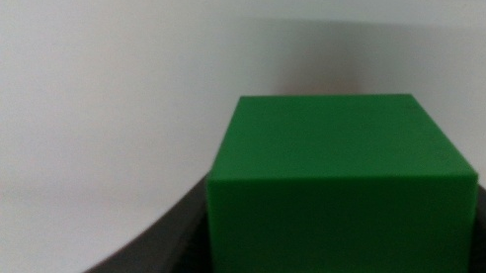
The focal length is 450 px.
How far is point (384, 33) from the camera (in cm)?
22.3
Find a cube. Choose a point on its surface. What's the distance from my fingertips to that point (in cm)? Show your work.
Where the fingertips would meet: pixel (336, 217), depth ≈ 11.9 cm
Cube: pixel (343, 179), depth ≈ 9.2 cm
Ahead = object depth - fingertip depth = 9.2 - 11.9 = -2.7 cm
Right of the fingertips ≈ 0.0 cm
Down from the fingertips ≈ -1.5 cm
Straight-line distance = sqrt(ahead^2 + right^2 + down^2) = sqrt((-2.7)^2 + 0.0^2 + (-1.5)^2) = 3.1 cm
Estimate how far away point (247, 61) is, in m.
0.22
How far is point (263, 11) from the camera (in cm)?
21.9
